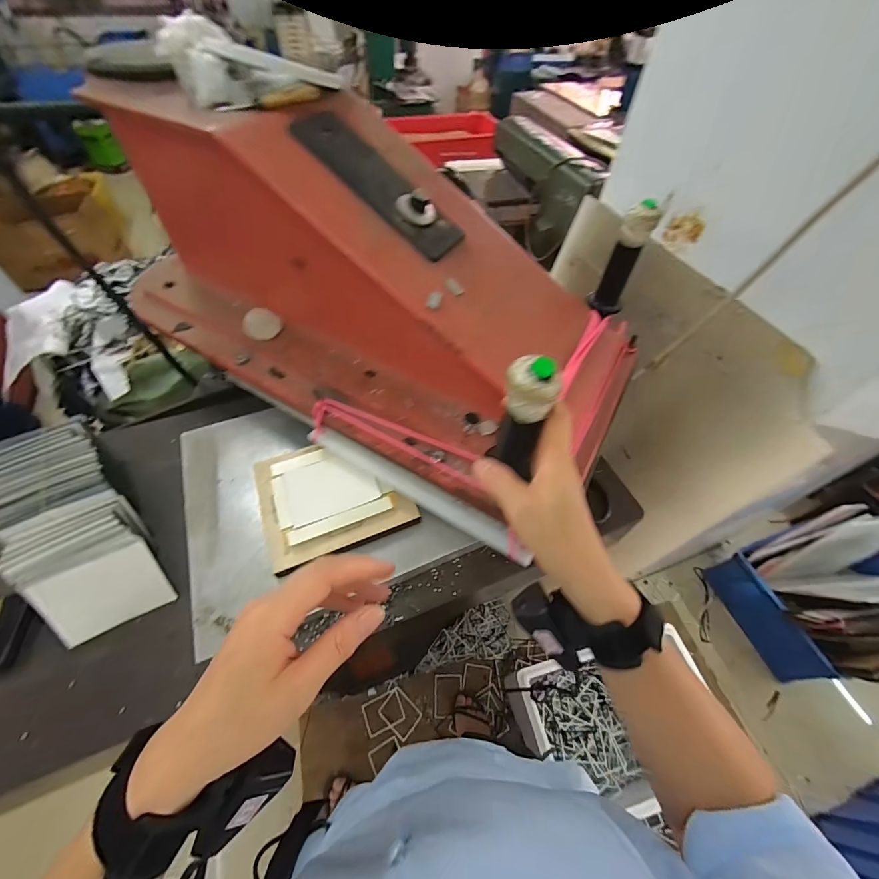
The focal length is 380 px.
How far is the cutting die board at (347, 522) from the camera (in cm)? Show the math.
Edge pixels: (271, 567), (418, 508)
True size ≈ 20.1 cm
Size in pixels = √((418 − 271)² + (567 − 508)²) = 158 px
Depth = focal length × true size ÷ size in pixels = 380 × 20.1 ÷ 158 = 48.3 cm
